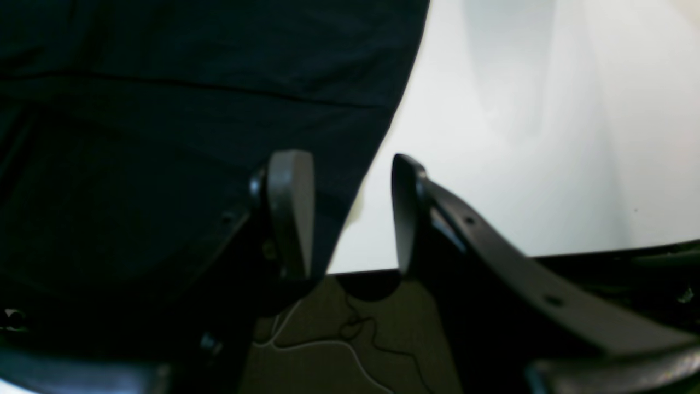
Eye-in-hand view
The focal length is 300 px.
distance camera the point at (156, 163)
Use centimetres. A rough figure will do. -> 18 centimetres.
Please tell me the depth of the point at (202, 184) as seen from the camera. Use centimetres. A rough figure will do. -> 18 centimetres.
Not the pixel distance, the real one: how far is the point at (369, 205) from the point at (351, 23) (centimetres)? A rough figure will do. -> 14 centimetres.
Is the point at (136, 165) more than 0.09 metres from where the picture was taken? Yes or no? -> Yes.
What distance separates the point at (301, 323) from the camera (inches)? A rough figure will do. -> 33 inches.
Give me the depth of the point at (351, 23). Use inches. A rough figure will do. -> 9 inches.
